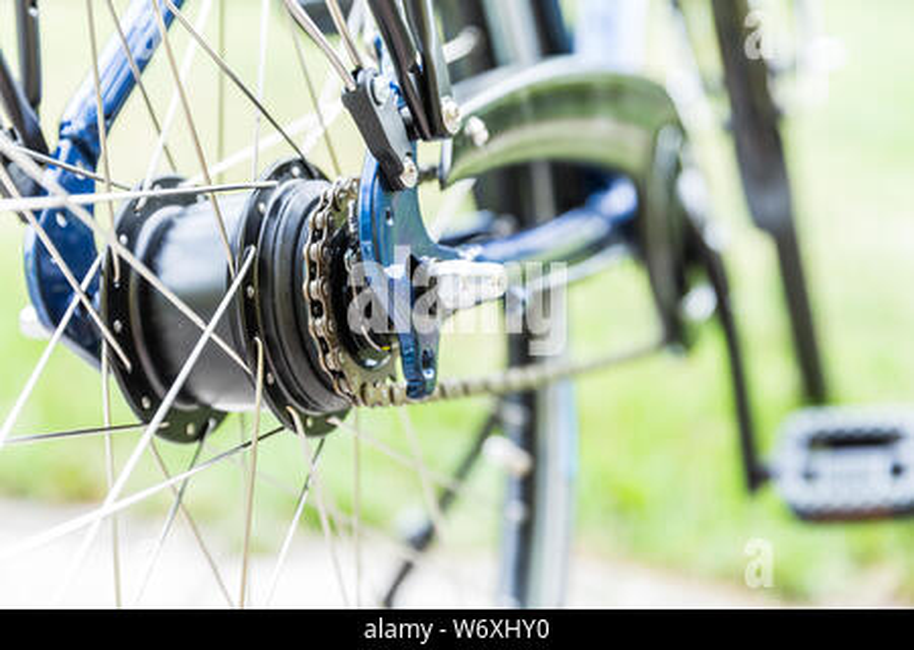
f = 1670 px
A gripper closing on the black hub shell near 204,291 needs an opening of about 0.094 m.
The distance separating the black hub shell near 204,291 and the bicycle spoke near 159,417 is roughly 0.053 m.
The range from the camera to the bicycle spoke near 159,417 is 0.660 m.
